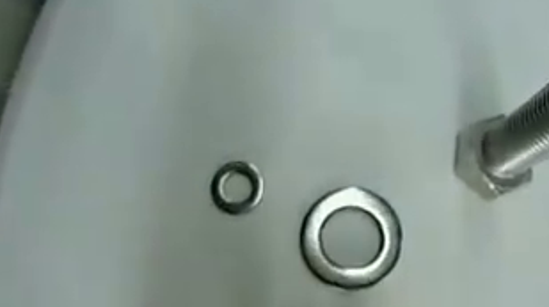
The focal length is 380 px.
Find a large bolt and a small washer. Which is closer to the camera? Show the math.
Large bolt: at (500, 151), depth: about 11.4 cm
Small washer: at (235, 169), depth: about 13.8 cm
Comparison: 11.4 < 13.8
Closer: large bolt
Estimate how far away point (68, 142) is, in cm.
14.3
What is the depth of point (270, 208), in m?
0.134
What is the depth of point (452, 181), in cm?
13.5
